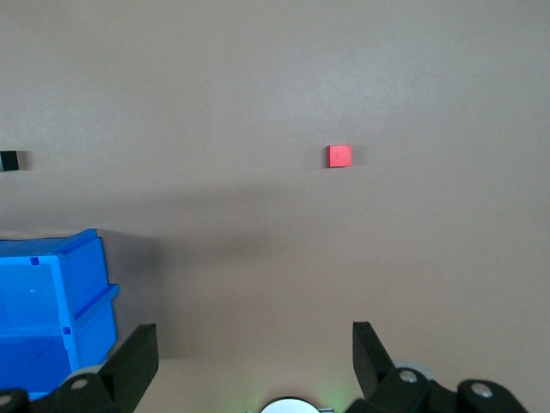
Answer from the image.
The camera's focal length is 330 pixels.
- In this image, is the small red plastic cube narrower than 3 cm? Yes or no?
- no
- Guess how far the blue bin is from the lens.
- 54.5 cm
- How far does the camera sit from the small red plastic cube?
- 55.6 cm
